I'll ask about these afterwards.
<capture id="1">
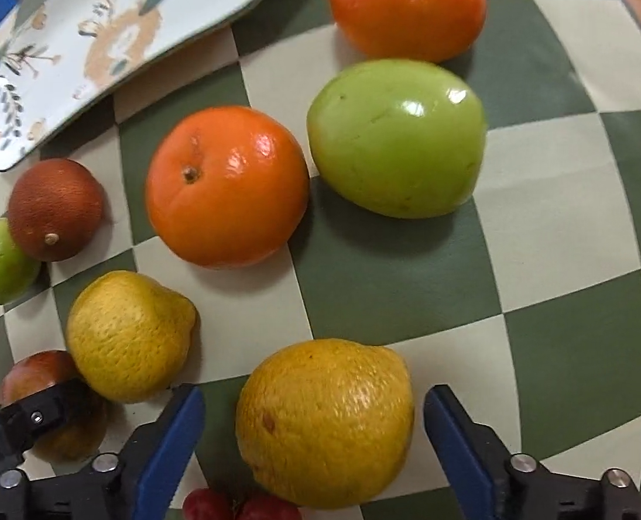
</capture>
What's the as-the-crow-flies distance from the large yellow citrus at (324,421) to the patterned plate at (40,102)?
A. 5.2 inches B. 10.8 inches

B

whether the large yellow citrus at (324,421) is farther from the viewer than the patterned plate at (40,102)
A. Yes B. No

B

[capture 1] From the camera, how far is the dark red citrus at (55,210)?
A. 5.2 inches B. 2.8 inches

A

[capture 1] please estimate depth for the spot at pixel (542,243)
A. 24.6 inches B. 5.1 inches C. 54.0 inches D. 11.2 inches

B

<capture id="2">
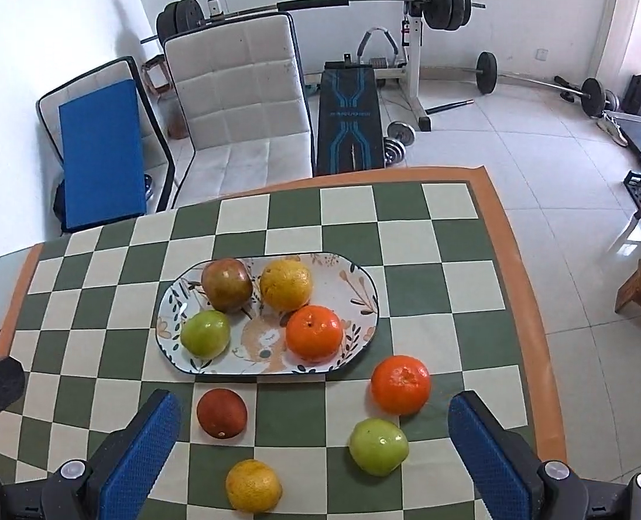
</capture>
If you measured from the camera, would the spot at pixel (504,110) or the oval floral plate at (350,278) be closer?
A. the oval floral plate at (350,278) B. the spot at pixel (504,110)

A

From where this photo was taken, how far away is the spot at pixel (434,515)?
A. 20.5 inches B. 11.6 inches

B

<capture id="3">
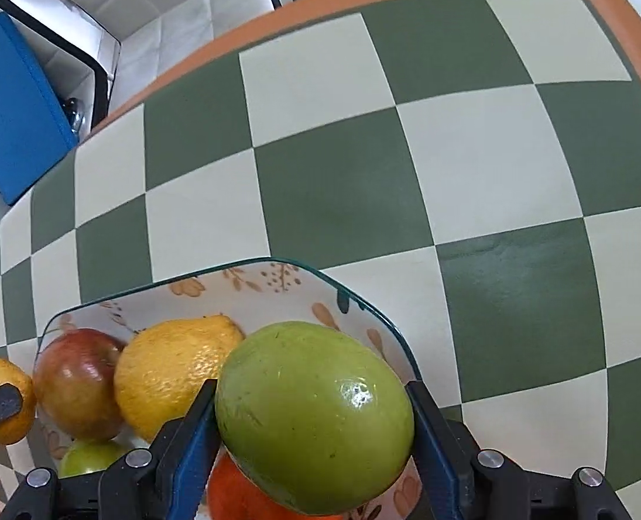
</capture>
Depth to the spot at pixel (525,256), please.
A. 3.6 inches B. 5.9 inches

B

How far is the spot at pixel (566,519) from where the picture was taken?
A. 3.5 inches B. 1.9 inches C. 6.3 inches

B

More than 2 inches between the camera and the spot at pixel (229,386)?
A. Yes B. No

A

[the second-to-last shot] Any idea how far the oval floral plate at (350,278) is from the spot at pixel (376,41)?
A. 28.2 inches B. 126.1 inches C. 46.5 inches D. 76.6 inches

D

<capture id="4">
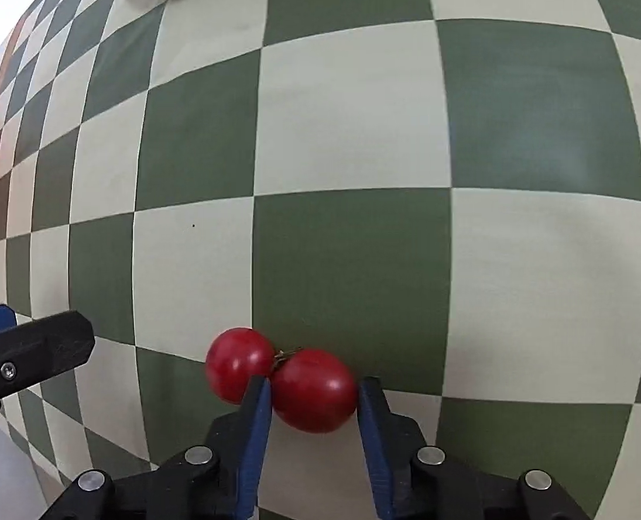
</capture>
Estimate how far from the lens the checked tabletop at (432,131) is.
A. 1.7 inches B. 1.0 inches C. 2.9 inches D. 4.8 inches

D

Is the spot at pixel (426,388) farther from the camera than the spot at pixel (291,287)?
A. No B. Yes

A

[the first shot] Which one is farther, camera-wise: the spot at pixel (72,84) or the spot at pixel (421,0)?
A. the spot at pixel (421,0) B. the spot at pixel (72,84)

B

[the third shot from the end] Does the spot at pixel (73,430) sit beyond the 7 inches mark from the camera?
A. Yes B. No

A

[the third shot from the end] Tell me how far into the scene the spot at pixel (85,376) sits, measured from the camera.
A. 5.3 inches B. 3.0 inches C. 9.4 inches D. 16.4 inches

D

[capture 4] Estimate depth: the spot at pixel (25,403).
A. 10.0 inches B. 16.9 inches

A

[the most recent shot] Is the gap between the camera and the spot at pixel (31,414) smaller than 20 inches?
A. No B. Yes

B

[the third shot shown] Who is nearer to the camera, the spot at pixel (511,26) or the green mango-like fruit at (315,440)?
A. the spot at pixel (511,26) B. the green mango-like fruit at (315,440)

B

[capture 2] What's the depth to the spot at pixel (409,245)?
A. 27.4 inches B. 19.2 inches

B

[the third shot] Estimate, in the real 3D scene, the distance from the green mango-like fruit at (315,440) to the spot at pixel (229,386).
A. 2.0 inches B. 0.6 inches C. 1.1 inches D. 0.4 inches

C

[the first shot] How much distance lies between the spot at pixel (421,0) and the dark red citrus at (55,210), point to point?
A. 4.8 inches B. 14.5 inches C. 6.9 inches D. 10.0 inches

C

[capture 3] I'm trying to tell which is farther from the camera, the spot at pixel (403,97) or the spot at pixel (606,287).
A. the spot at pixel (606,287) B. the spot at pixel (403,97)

B

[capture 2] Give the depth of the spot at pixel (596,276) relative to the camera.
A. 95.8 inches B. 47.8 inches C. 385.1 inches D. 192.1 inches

B

